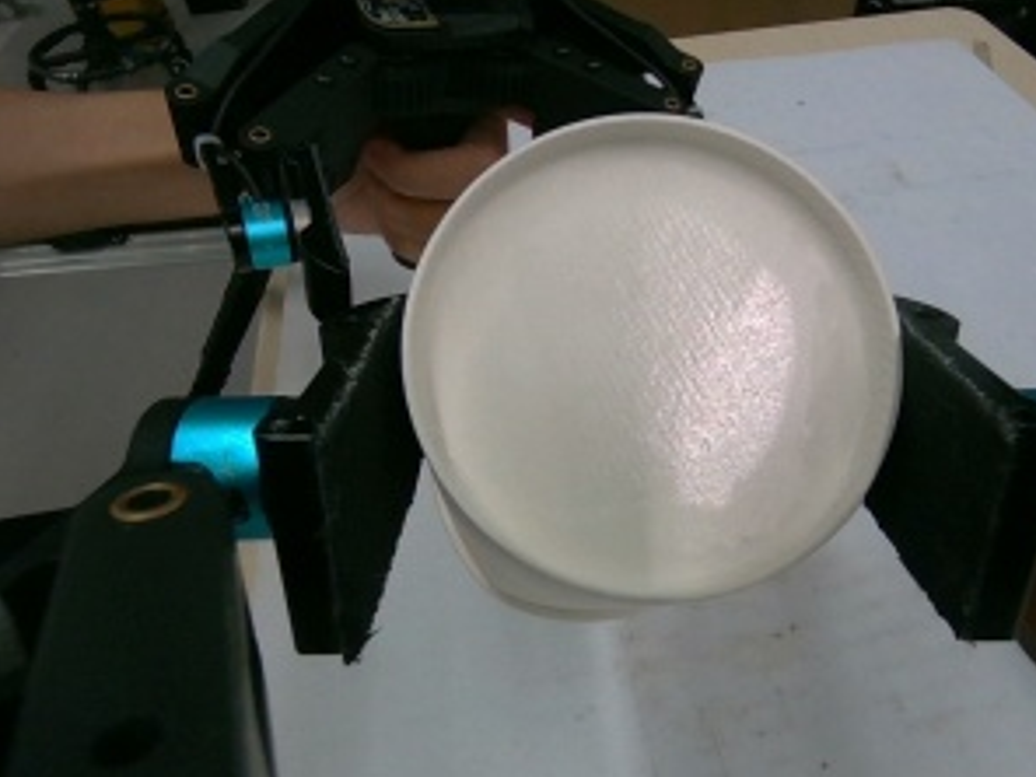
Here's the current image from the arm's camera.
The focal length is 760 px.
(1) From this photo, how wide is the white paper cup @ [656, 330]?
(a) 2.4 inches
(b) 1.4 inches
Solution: (a) 2.4 inches
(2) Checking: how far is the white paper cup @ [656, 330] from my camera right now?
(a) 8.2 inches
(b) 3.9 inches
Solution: (b) 3.9 inches
